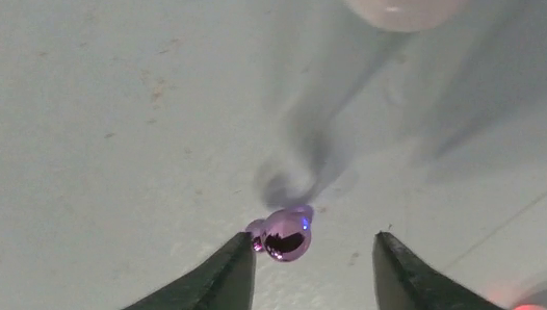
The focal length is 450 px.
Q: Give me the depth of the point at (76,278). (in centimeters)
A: 22.6 centimeters.
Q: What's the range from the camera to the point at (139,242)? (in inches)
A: 8.0 inches.
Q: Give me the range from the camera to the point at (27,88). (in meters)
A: 0.178 meters.
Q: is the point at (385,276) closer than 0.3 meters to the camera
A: Yes.
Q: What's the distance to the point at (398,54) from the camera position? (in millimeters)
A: 139 millimeters.
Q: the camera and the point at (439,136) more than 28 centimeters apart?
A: No.
